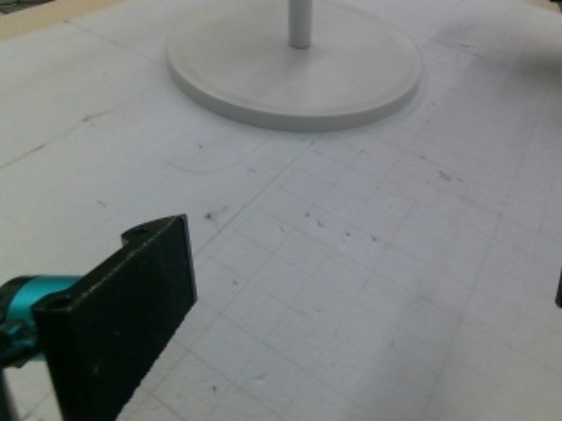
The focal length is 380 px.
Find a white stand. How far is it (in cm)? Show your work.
Position in the image: (332, 83)
Edge pixels: (171, 65), (420, 65)
Size in the image = 420 - 171 = 249 px
Actual size ~ 19.5 cm
Depth = focal length * actual size / size in the image = 380 * 19.5 / 249 = 29.8 cm
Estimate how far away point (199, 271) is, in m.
0.179
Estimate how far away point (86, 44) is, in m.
0.304
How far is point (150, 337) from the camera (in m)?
0.073
